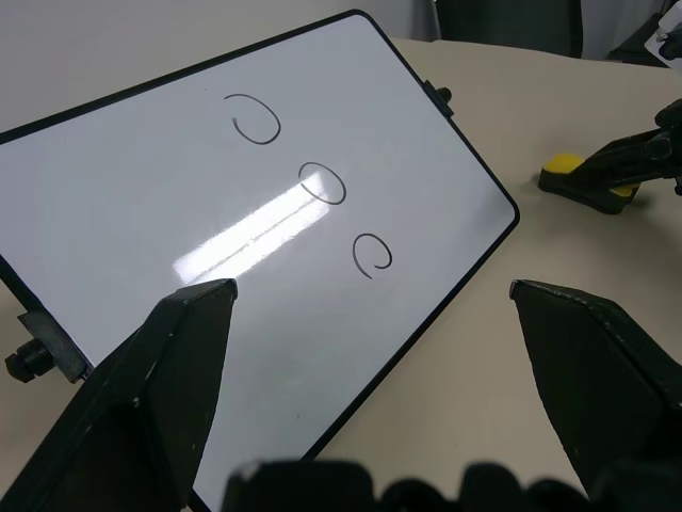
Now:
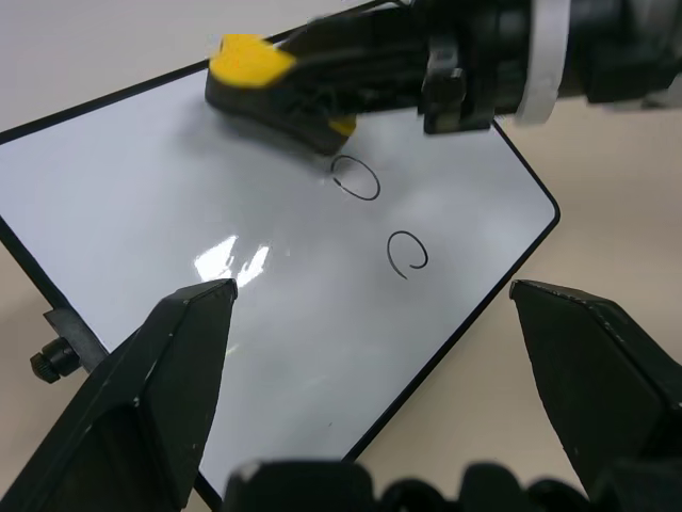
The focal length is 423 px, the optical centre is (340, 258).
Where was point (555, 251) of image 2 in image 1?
[513, 252]
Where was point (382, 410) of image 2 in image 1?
[346, 403]
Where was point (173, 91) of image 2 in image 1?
[144, 100]
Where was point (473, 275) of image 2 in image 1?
[435, 275]
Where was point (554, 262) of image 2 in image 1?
[512, 263]
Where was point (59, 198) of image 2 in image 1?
[32, 205]
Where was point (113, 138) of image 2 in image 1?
[85, 146]
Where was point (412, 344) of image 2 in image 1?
[376, 340]
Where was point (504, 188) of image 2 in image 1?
[466, 192]
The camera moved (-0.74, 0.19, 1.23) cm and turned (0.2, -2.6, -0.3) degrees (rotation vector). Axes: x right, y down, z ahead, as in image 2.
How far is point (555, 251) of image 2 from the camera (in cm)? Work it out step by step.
Match in image 1: (513, 252)
Lens distortion: small
Corrected for the turn = (513, 252) rotated by (-0.2, 2.6, 0.3) degrees = (536, 254)
Shift in x = 536 − 555 = -19 px
Pixels from centre = 536 − 340 = 196 px
Depth = (focal length × move right − pixels from centre × move ahead) ÷ shift = (423 × (-0.74) − 196 × 1.23) ÷ (-19) = (-313.02 − 241.08) ÷ (-19) = -554.1 ÷ (-19) = 29.2 cm
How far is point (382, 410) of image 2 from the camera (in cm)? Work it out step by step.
Match in image 1: (346, 403)
Lens distortion: small
Corrected for the turn = (346, 403) rotated by (-0.2, 2.6, 0.3) degrees = (364, 405)
Shift in x = 364 − 382 = -18 px
Pixels from centre = 364 − 340 = 24 px
Depth = (focal length × move right − pixels from centre × move ahead) ÷ shift = (423 × (-0.74) − 24 × 1.23) ÷ (-18) = (-313.02 − 29.52) ÷ (-18) = -342.54 ÷ (-18) = 19.0 cm
